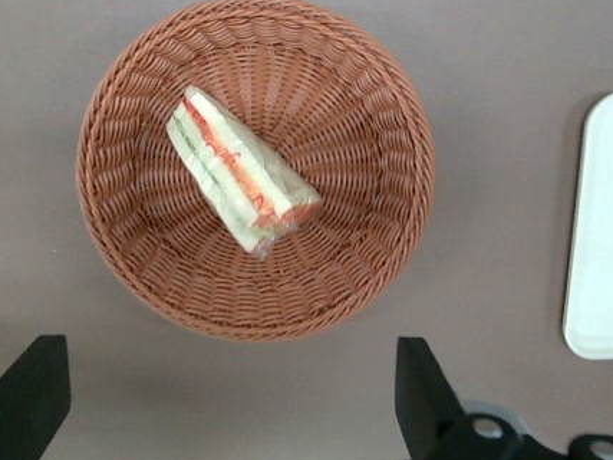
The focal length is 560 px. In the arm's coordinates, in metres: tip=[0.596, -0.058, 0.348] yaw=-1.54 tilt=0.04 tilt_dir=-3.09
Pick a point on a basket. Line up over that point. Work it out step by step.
Basket: at (373, 246)
Spot straight below the gripper: (258, 169)
Error right in the picture ≈ 0.098 m
Error up in the picture ≈ -0.087 m
Picture right, in the arm's axes = (cos(yaw), sin(yaw)) = (cos(-1.54), sin(-1.54)) = (0.031, -1.000)
Picture up, in the arm's axes = (-sin(yaw), cos(yaw)) = (1.000, 0.031)
Move = error right · picture right + error up · picture up = 0.098 · (0.031, -1.000) + (-0.087) · (1.000, 0.031) = (-0.084, -0.101) m
New position = tip + move = (0.596, -0.058) + (-0.084, -0.101) = (0.512, -0.159) m
Distance to move = √((-0.084)² + (-0.101)²) = 0.131 m
Lined up already (within 0.02 m)? 0.131 ≥ 0.02, so no
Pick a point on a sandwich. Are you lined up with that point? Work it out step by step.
Sandwich: at (240, 170)
Spot straight below the gripper: (258, 169)
Error right in the picture ≈ -0.013 m
Error up in the picture ≈ -0.002 m
Picture right, in the arm's axes = (cos(yaw), sin(yaw)) = (cos(-1.54), sin(-1.54)) = (0.031, -1.000)
Picture up, in the arm's axes = (-sin(yaw), cos(yaw)) = (1.000, 0.031)
Move = error right · picture right + error up · picture up = -0.013 · (0.031, -1.000) + (-0.002) · (1.000, 0.031) = (-0.002, 0.013) m
New position = tip + move = (0.596, -0.058) + (-0.002, 0.013) = (0.594, -0.045) m
Distance to move = √((-0.002)² + 0.013²) = 0.013 m
Lined up (within 0.02 m)? 0.013 < 0.02, so yes
